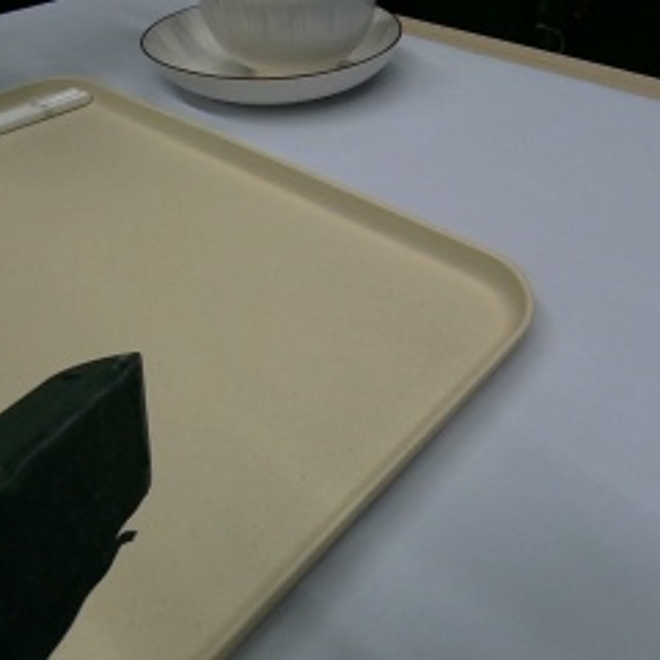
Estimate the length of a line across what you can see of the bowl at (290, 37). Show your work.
Actual span ≈ 9.6 cm
Edge pixels: (215, 37), (361, 37)
Apparent span = 361 - 215 = 146 px
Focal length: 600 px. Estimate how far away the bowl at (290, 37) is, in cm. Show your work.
Depth = focal length × actual span / apparent span = 600 × 9.6 / 146 = 39.5 cm
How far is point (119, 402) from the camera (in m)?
0.079
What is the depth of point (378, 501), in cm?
18.8
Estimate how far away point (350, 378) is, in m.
0.220
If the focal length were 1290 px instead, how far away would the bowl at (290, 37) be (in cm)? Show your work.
Depth = focal length × actual span / apparent span = 1290 × 9.6 / 146 = 84.8 cm
